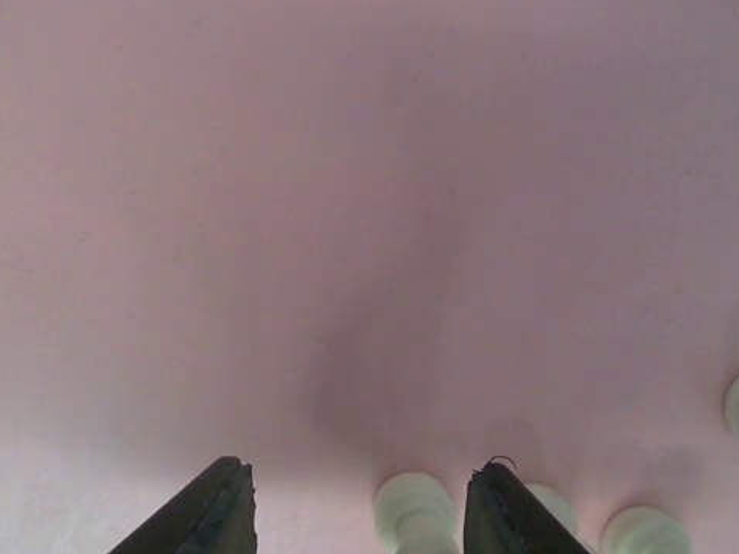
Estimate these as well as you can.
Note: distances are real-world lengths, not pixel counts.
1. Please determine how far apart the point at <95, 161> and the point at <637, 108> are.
101 millimetres
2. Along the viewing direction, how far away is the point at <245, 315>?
113 millimetres
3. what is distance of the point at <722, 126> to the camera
118 millimetres
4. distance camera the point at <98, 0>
104 millimetres
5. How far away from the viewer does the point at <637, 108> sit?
116 millimetres
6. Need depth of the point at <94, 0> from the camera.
104 millimetres
